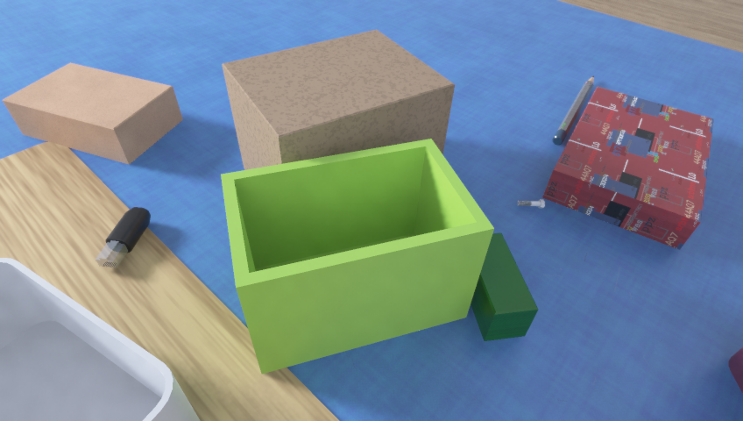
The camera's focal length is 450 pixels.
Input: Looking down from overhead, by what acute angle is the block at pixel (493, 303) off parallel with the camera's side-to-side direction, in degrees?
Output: about 81°
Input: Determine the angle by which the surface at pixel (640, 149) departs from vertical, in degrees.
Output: about 90°
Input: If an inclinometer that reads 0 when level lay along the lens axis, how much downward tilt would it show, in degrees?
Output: about 44°
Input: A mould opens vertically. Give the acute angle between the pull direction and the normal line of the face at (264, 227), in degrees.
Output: about 90°
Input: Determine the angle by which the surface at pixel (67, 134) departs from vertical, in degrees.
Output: about 0°
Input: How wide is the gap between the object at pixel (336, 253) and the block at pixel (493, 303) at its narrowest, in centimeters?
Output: about 0.6 cm
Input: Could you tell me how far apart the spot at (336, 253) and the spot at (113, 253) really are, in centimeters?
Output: about 14.2 cm
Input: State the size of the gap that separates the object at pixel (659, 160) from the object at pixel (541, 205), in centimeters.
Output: about 0.7 cm
